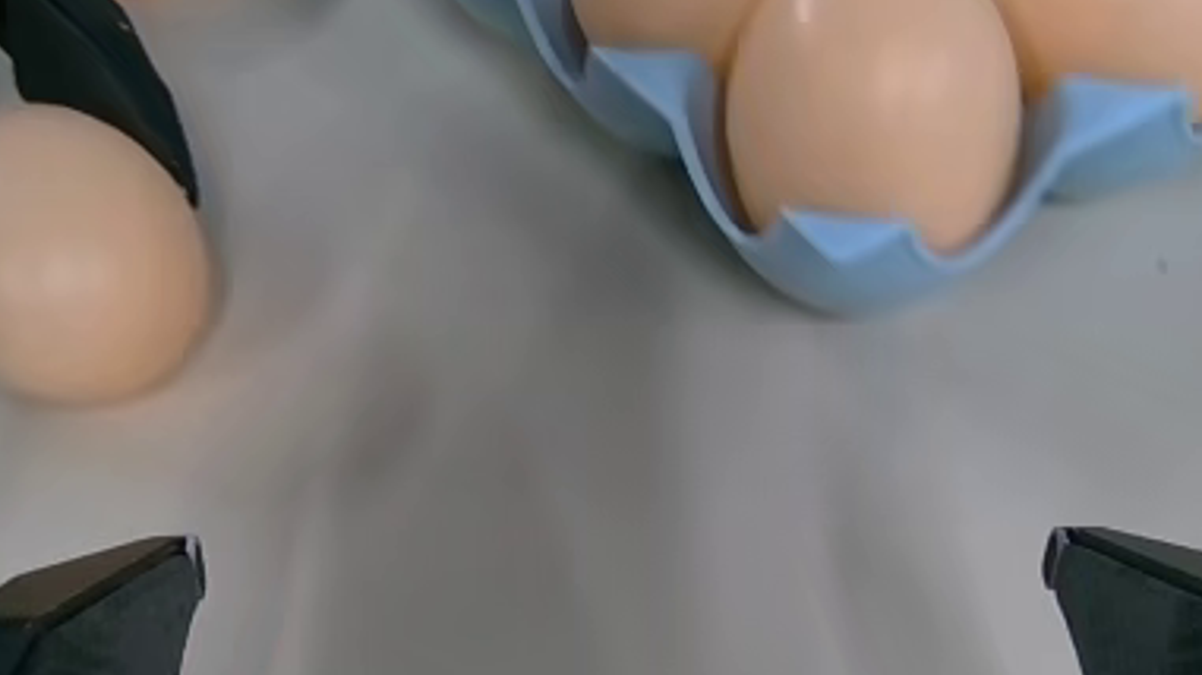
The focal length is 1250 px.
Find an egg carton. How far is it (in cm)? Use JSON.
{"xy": [626, 89], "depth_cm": 18.1}
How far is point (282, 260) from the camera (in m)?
0.22
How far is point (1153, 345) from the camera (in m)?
0.18
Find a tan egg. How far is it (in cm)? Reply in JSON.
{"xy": [58, 238], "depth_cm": 18.0}
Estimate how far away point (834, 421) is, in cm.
17.8
